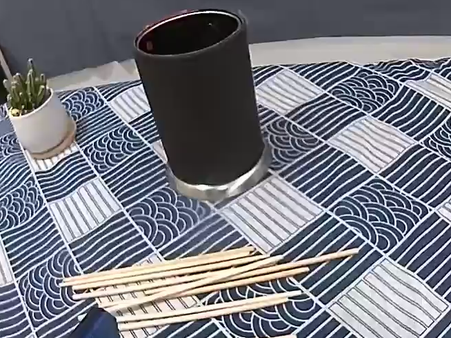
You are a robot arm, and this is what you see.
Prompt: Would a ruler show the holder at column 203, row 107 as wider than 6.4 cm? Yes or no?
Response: Yes

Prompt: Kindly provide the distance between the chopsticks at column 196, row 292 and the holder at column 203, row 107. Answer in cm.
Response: 16.2 cm

